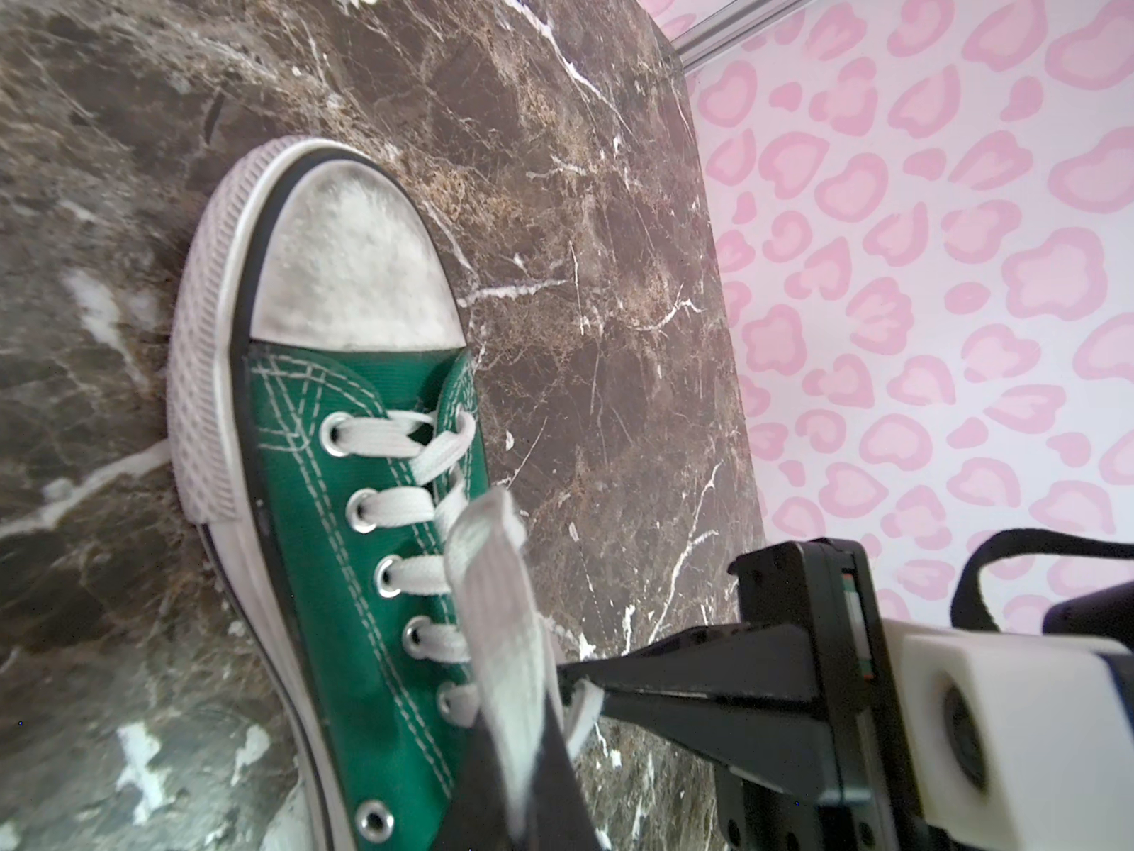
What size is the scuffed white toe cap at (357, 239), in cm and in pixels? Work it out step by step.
Real span ≈ 4.6 cm
Edge pixels: (357, 162), (357, 351)
Span in the image = 351 - 162 = 189 px
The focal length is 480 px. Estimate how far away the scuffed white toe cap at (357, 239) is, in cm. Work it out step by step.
Distance = focal length × real span / span in the image = 480 × 4.6 / 189 = 11.7 cm
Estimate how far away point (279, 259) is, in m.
0.11
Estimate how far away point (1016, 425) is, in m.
0.54
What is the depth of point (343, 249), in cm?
11.4
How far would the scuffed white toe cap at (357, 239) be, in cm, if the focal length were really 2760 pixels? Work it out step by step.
Distance = focal length × real span / span in the image = 2760 × 4.6 / 189 = 67.2 cm
